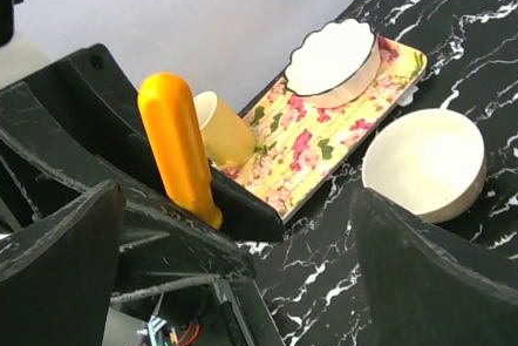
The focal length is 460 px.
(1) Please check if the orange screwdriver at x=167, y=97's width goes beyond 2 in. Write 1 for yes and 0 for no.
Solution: 0
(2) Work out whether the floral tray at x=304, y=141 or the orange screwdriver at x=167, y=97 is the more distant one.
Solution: the floral tray
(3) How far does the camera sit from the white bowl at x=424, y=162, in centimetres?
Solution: 46.5 cm
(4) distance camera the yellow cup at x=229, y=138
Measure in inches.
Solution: 25.6 in
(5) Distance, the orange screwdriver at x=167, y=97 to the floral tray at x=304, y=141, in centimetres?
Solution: 50.1 cm
